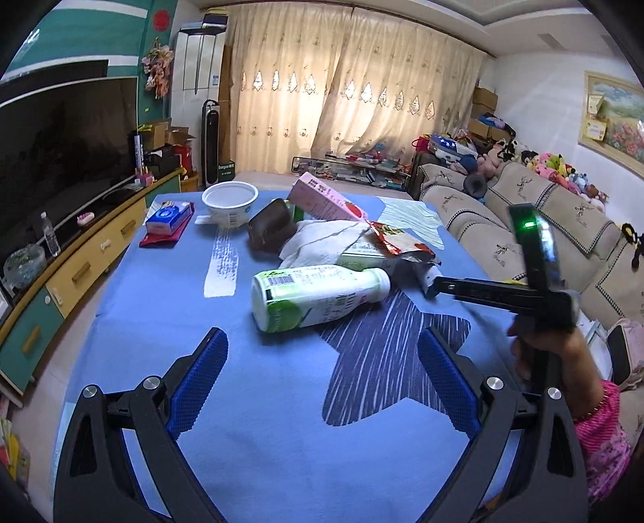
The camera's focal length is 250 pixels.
**The surface at 408,211 — depth?
a: 52.3 cm
b: 97.1 cm**
a

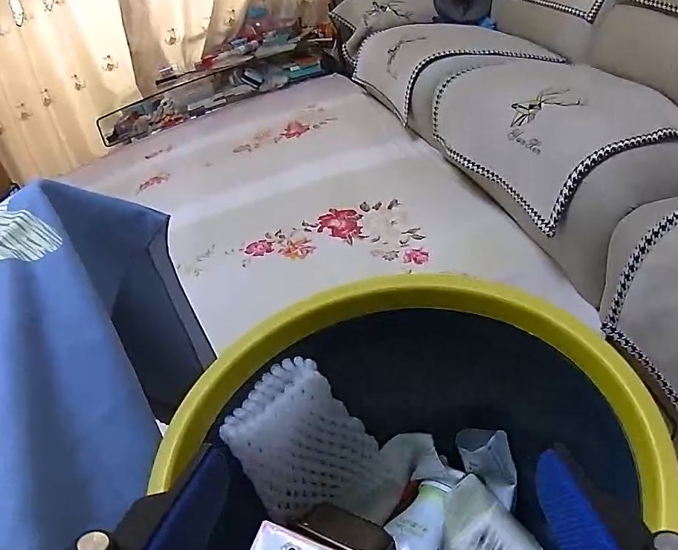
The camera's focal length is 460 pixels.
**The surface at 213,59 — depth?
a: 104.3 cm
b: 224.6 cm
c: 48.4 cm**
b

